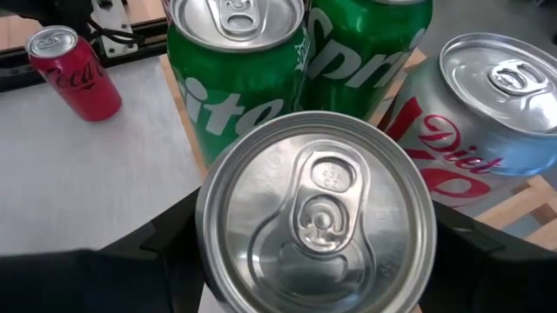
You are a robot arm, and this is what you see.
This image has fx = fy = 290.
(1) is the Diet Coke can near <475, 113> left of the gripper? True or false?
Solution: false
(2) Across the image, toward the silver can near <318, 209>, which way does the Diet Coke can near <475, 113> need to go? Left or right?
Solution: left
(3) vertically in the picture, does the Diet Coke can near <475, 113> go down or up to reach the silver can near <318, 209>?
Solution: down
